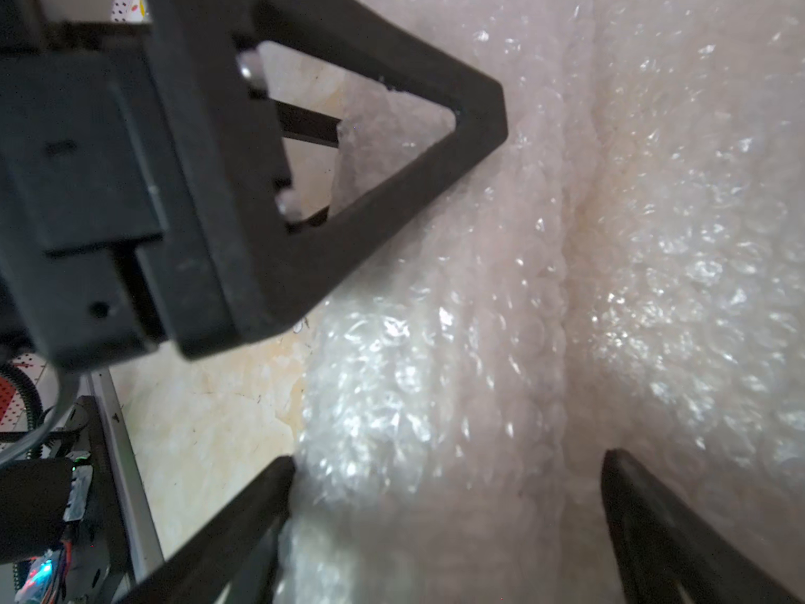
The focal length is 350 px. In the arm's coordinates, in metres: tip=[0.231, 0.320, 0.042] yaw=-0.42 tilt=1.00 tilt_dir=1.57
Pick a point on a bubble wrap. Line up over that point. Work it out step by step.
Bubble wrap: pixel (365, 541)
Where the gripper would land: (501, 477)
Error right in the image ~ -0.013 m
Error up in the image ~ -0.011 m
Image right, in the arm's axes = (cos(yaw), sin(yaw)) = (cos(-0.42), sin(-0.42)) = (0.913, -0.408)
Image up, in the arm's axes = (-sin(yaw), cos(yaw)) = (0.408, 0.913)
Move = error right * image right + error up * image up = -0.013 * (0.913, -0.408) + (-0.011) * (0.408, 0.913) = (-0.016, -0.005) m
Goal = tip + move = (0.231, 0.320) + (-0.016, -0.005) = (0.215, 0.315) m
Length of the move = sqrt((-0.016)**2 + (-0.005)**2) = 0.017 m
Lined up already (within 0.02 m)? 0.017 < 0.02, so yes
